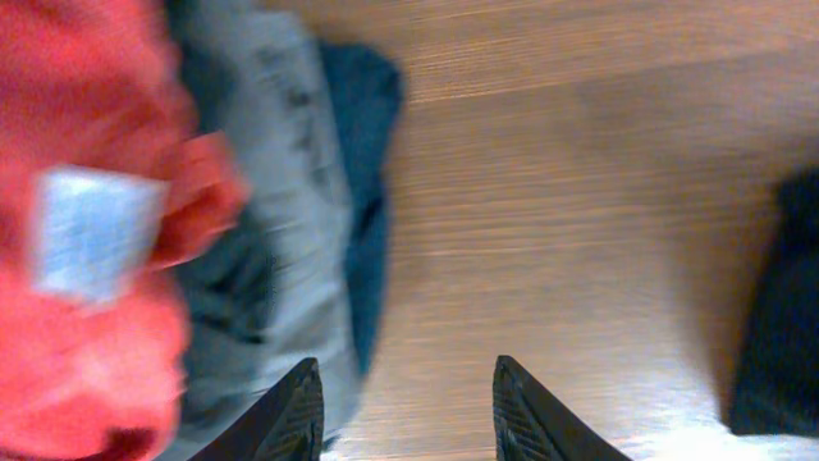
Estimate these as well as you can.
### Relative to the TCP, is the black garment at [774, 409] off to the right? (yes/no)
Yes.

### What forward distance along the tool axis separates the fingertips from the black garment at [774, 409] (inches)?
5 inches.

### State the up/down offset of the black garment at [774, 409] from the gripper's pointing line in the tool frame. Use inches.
Down: 6 inches.

